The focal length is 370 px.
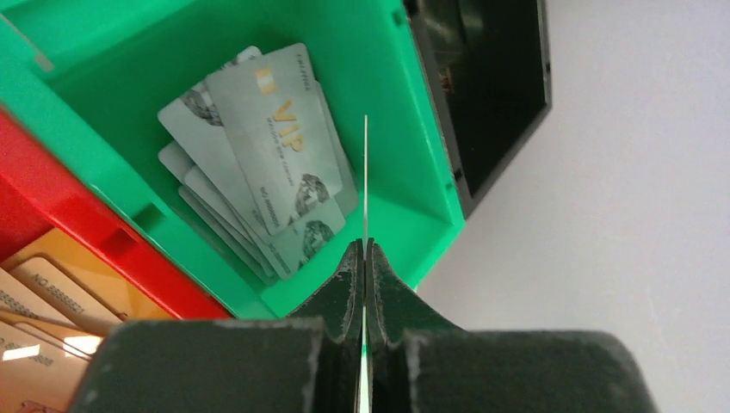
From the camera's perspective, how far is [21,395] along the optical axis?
0.479 ft

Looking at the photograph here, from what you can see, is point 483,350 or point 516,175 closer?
point 483,350

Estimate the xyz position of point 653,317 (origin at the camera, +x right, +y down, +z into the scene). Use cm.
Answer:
(21.6, 8.3, 27.7)

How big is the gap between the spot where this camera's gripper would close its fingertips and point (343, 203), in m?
0.091

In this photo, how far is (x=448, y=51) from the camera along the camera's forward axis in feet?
0.885

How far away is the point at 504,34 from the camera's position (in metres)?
0.247

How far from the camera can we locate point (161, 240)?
0.104 m

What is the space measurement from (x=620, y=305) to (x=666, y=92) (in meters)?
0.172

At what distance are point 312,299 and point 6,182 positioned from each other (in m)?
0.077

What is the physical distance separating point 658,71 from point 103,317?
403 millimetres

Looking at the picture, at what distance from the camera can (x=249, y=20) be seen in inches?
6.66

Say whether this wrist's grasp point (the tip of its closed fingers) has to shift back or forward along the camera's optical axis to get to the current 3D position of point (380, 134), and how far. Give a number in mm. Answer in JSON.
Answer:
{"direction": "forward", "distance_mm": 49}

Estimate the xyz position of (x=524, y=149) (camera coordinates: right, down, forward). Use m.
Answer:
(0.151, -0.056, 0.358)

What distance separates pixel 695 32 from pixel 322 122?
0.297m

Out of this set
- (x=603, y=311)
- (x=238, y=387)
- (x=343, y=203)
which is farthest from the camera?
(x=603, y=311)

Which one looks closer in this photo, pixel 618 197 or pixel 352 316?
pixel 352 316

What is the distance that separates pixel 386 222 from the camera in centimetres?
22.9

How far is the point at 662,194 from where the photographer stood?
28.2cm

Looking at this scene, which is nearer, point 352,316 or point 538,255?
point 352,316

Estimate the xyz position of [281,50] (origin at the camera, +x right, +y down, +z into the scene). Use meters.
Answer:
(-0.041, -0.075, 0.177)

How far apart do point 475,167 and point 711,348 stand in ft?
0.689

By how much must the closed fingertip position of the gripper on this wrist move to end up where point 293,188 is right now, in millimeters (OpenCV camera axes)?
(-40, -27, 54)

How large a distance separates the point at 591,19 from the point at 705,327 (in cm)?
26.6

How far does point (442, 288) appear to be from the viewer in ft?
1.303

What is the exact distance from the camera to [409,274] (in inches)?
7.92

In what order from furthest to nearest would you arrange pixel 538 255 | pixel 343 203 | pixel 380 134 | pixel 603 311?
pixel 538 255
pixel 603 311
pixel 343 203
pixel 380 134

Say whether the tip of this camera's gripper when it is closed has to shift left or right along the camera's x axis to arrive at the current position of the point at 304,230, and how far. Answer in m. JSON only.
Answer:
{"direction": "left", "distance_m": 0.036}
